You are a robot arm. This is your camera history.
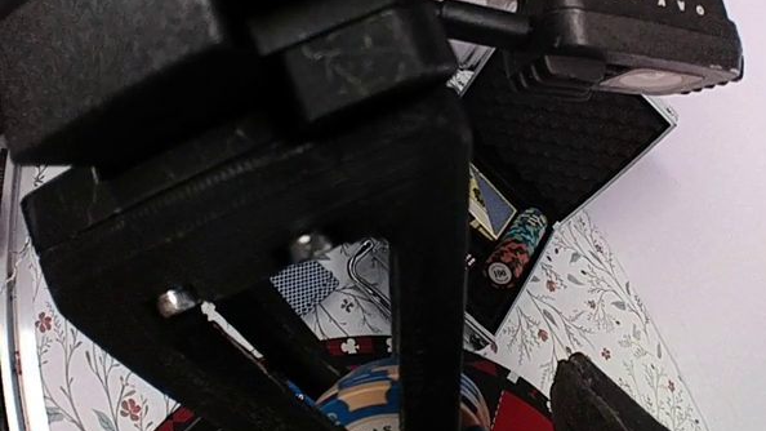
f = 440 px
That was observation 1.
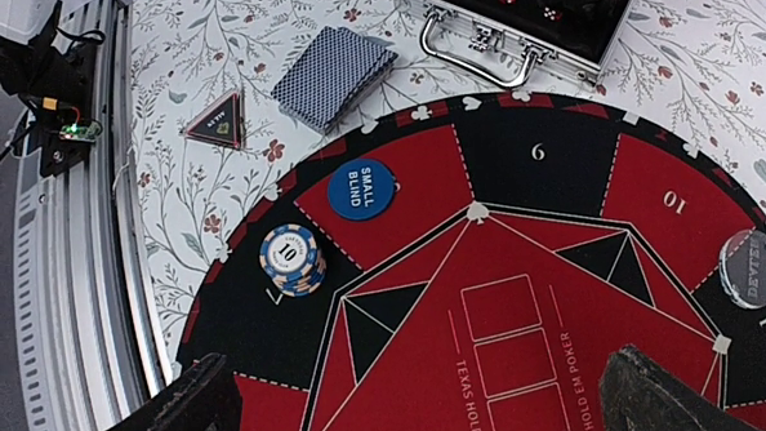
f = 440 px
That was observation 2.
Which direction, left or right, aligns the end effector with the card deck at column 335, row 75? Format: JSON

{"value": "left"}

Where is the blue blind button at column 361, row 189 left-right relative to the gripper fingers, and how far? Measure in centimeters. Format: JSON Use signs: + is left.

{"left_cm": 3.8}

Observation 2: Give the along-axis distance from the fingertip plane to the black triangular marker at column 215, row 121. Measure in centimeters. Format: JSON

{"value_cm": 27.6}

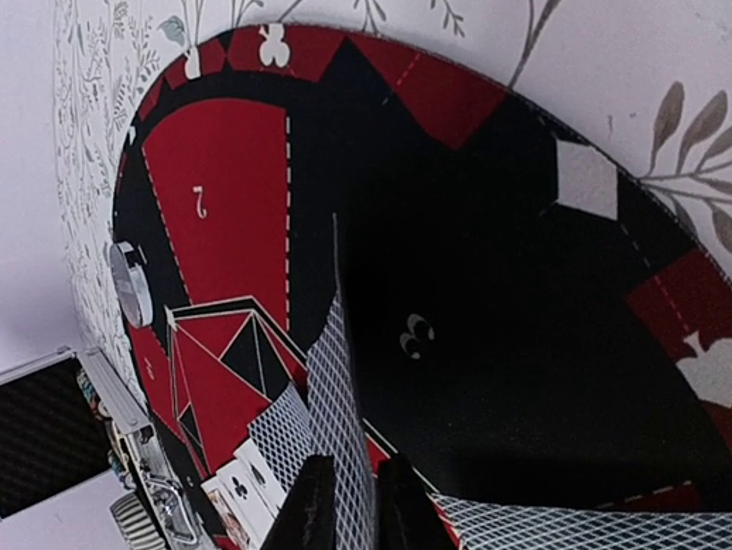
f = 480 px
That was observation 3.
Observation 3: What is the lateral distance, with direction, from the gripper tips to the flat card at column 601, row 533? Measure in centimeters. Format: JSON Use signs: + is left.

{"left_cm": -5.4}

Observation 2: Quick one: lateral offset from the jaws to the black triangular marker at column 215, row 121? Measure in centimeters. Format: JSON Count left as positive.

{"left_cm": 17.4}

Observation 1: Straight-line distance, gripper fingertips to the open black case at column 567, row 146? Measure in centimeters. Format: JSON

{"value_cm": 42.8}

